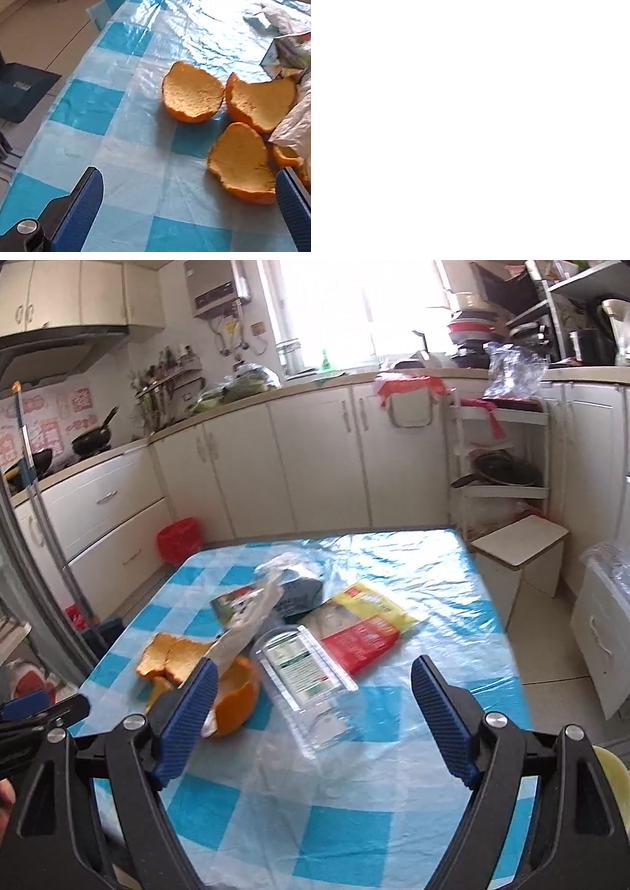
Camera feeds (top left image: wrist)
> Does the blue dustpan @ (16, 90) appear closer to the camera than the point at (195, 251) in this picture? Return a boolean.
false
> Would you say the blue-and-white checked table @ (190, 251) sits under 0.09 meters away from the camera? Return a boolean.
false
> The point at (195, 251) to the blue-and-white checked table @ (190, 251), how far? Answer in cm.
As the crow flies, the point at (195, 251) to the blue-and-white checked table @ (190, 251) is 0.4 centimeters.
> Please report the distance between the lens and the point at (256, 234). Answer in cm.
The camera sees the point at (256, 234) at a depth of 17.4 centimeters.
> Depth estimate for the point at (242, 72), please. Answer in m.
From where the picture was taken, the point at (242, 72) is about 0.288 meters away.
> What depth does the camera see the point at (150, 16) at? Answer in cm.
Measured from the camera, the point at (150, 16) is 35.1 centimeters away.
